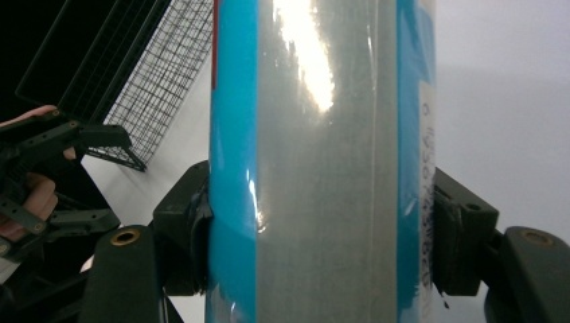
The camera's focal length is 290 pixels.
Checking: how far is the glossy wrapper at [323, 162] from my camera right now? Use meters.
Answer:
0.051 meters.
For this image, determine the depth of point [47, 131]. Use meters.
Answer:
0.254 meters.
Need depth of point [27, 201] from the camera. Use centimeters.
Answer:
24.5 centimeters.
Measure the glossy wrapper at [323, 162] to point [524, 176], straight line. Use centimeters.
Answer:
15.5 centimeters.
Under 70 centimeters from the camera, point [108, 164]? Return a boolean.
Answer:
True
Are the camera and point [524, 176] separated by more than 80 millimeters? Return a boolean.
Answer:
True
